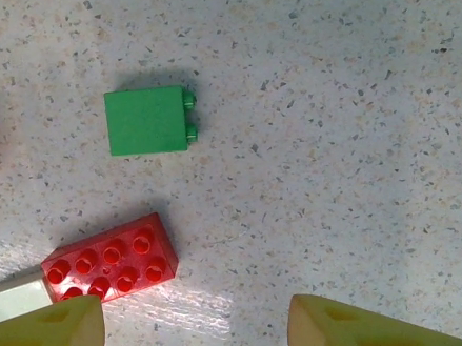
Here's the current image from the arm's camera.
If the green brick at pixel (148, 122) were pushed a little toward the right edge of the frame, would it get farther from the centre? no
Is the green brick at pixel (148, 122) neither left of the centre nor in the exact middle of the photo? no
